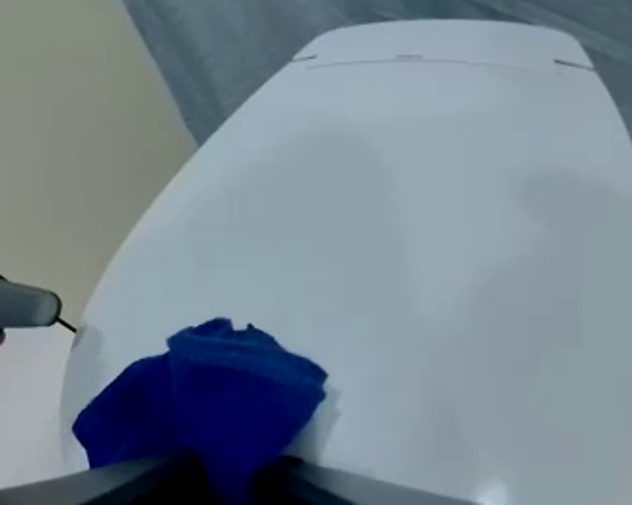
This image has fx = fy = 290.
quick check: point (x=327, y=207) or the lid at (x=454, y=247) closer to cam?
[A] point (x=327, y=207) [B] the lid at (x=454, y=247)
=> [B] the lid at (x=454, y=247)
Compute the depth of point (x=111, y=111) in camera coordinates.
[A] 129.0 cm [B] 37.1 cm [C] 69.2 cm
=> [C] 69.2 cm
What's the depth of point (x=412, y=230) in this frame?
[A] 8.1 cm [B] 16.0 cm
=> [B] 16.0 cm
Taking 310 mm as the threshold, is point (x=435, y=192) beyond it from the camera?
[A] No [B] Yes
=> [A] No
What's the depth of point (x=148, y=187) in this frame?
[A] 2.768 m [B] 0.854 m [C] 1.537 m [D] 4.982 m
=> [B] 0.854 m
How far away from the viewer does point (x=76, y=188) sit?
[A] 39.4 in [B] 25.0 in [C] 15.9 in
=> [B] 25.0 in
